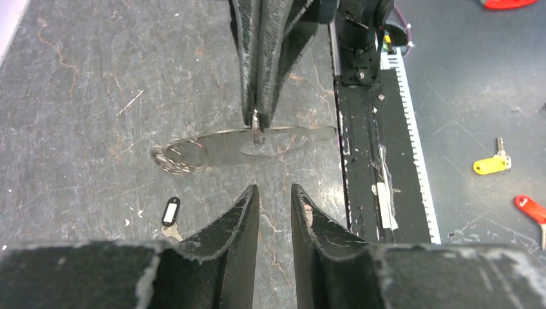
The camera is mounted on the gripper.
<question>Suppose the black rail located at 360,155 was accidentally set down in the black-tagged key located at 170,213's spot. To return it, should it go right or left in this view?</question>
<answer>Right</answer>
<question>If the image were rotated 180 degrees, which side of the yellow-tagged key located at 490,166 would the black-tagged key located at 170,213 be on, left or right?</question>
<answer>Right</answer>
<question>Is the black rail located at 360,155 closer to the image's right edge than to its left edge?</question>
<answer>Yes</answer>
<question>Because of the yellow-tagged key located at 490,166, which side of the frame is the risky lane, left or right?</question>
<answer>Right</answer>
